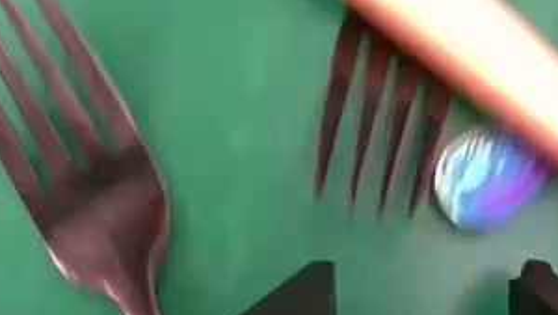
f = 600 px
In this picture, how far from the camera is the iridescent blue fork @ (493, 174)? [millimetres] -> 118 millimeters.
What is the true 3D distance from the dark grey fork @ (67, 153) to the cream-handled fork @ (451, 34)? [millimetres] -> 78 millimeters.
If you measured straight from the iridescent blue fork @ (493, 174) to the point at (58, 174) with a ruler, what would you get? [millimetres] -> 86 millimeters.
